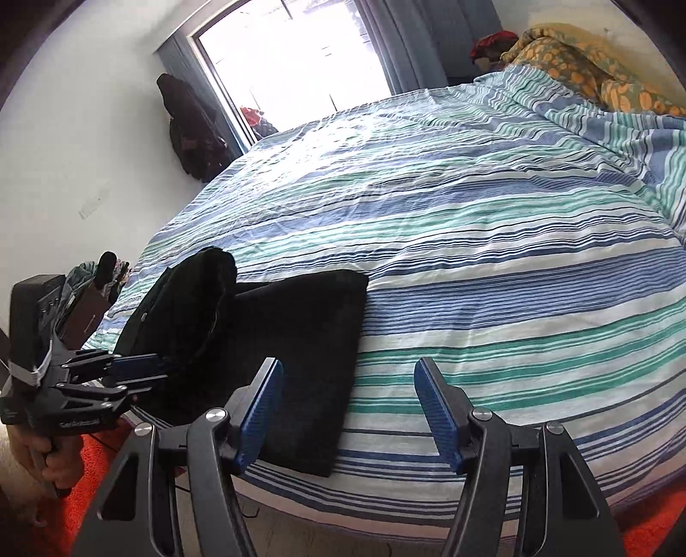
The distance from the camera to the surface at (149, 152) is 175.0 centimetres.
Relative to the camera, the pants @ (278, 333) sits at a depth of 22.8 centimetres.
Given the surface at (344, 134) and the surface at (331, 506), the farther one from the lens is the surface at (344, 134).
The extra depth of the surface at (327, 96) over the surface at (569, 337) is 217.4 centimetres.
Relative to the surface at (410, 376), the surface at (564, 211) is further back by 4.4 centimetres.
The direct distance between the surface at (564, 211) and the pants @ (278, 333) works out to 34.6 centimetres.
